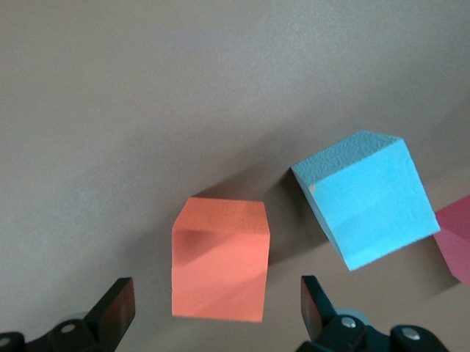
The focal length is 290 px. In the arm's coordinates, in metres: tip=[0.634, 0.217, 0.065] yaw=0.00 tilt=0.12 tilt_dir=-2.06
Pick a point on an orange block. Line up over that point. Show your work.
Orange block: pixel (221, 267)
Spot straight below the gripper: (219, 271)
Error right in the picture ≈ 0.001 m
Error up in the picture ≈ 0.003 m
Picture right, in the arm's axes = (cos(yaw), sin(yaw)) = (cos(0.00), sin(0.00)) = (1.000, 0.000)
Picture up, in the arm's axes = (-sin(yaw), cos(yaw)) = (0.000, 1.000)
Move = error right * picture right + error up * picture up = 0.001 * (1.000, 0.000) + 0.003 * (0.000, 1.000) = (0.001, 0.003) m
Goal = tip + move = (0.634, 0.217) + (0.001, 0.003) = (0.635, 0.220) m
Length of the move = sqrt(0.001^2 + 0.003^2) = 0.003 m
Lined up before the move (within 0.02 m)? 0.003 < 0.02, so yes
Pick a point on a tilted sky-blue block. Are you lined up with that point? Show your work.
Tilted sky-blue block: pixel (367, 198)
Spot straight below the gripper: (219, 271)
Error right in the picture ≈ 0.086 m
Error up in the picture ≈ 0.045 m
Picture right, in the arm's axes = (cos(yaw), sin(yaw)) = (cos(0.00), sin(0.00)) = (1.000, 0.000)
Picture up, in the arm's axes = (-sin(yaw), cos(yaw)) = (0.000, 1.000)
Move = error right * picture right + error up * picture up = 0.086 * (1.000, 0.000) + 0.045 * (0.000, 1.000) = (0.086, 0.045) m
Goal = tip + move = (0.634, 0.217) + (0.086, 0.045) = (0.720, 0.262) m
Length of the move = sqrt(0.086^2 + 0.045^2) = 0.097 m
Lined up (within 0.02 m)? 0.097 >= 0.02, so no
